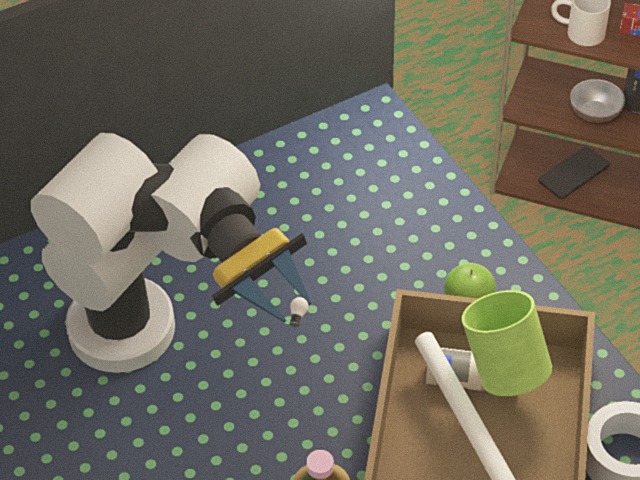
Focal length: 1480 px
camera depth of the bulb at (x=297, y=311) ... 5.6 ft
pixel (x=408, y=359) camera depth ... 6.5 ft
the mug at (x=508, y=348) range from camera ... 5.9 ft
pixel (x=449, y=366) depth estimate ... 6.2 ft
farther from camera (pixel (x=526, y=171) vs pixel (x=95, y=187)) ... pixel (x=526, y=171)
